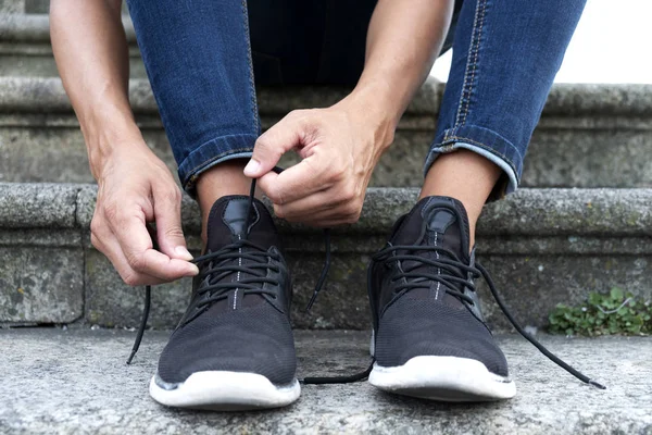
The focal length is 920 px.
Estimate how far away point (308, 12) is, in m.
1.015
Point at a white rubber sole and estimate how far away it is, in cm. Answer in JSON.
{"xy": [225, 392], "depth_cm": 63.3}
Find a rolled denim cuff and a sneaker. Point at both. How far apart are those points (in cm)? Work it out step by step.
Rolled denim cuff: at (481, 148), depth ≈ 77.2 cm
Sneaker: at (233, 320), depth ≈ 70.2 cm
Difference across the image ≈ 24.3 cm
Depth difference = 77.2 − 70.2 = 7.0 cm
Straight-line distance = √(difference across the image² + depth difference²) = √(24.3² + 7.0²) = 25.3 cm
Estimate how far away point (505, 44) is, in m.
0.783
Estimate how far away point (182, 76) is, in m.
0.792
